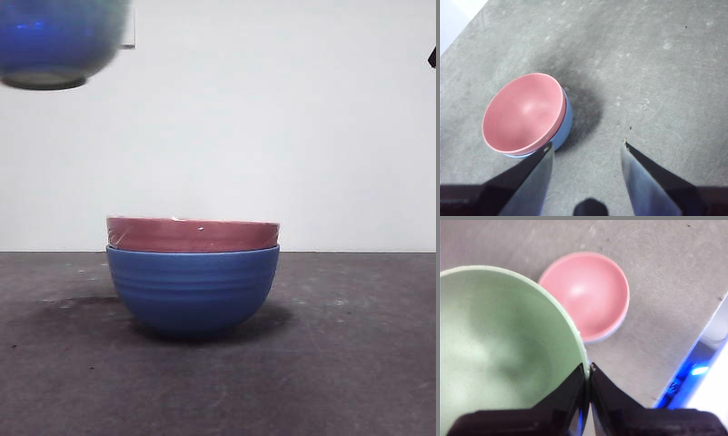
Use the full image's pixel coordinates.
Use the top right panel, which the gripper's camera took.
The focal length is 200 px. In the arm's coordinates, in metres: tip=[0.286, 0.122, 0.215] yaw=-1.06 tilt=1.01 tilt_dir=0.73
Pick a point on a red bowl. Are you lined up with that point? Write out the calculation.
Red bowl: pixel (523, 112)
Where the gripper would land if it went straight down: (631, 203)
Gap right in the picture ≈ -0.196 m
Gap up in the picture ≈ 0.173 m
Picture right, in the arm's axes = (cos(yaw), sin(yaw)) = (cos(-1.06), sin(-1.06)) = (0.489, -0.872)
Picture up, in the arm's axes = (-sin(yaw), cos(yaw)) = (0.872, 0.489)
Move = gap right · picture right + gap up · picture up = -0.196 · (0.489, -0.872) + 0.173 · (0.872, 0.489) = (0.055, 0.256) m
Goal = tip + move = (0.286, 0.122) + (0.055, 0.256) = (0.341, 0.378) m
Length of the move = √(0.055² + 0.256²) = 0.262 m
Lined up (within 0.02 m)? 0.262 ≥ 0.02, so no
